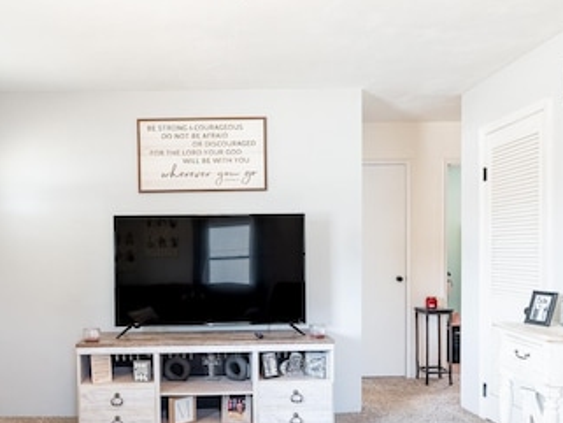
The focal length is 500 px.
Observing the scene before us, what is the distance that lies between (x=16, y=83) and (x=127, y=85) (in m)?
0.74

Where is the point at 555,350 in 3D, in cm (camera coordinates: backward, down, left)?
(-244, 65, -123)

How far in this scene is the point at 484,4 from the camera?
105 inches

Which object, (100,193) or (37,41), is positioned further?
(100,193)

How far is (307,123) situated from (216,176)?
75 centimetres

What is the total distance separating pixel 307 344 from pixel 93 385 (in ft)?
4.40

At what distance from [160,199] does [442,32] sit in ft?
6.50

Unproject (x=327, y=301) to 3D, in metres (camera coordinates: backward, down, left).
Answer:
(-3.64, 0.65, -0.31)

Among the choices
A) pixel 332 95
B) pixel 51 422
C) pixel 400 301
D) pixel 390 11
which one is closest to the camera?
pixel 390 11

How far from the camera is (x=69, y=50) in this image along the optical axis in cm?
280

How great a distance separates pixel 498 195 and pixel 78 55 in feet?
9.10

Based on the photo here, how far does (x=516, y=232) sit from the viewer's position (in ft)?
10.9

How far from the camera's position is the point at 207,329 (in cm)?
337

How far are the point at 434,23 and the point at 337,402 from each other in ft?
8.14

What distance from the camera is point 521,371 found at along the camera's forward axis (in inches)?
105

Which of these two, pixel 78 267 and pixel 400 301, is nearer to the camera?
pixel 78 267

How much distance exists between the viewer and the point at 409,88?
3.88m

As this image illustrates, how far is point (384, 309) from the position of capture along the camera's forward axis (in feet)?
15.5

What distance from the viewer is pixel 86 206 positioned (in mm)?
3426

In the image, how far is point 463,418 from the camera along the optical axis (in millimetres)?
3581

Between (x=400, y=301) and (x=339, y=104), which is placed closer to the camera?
(x=339, y=104)

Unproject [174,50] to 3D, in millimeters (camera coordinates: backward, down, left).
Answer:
(-2917, -913, 628)

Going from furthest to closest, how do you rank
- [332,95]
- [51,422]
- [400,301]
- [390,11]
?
[400,301], [332,95], [51,422], [390,11]
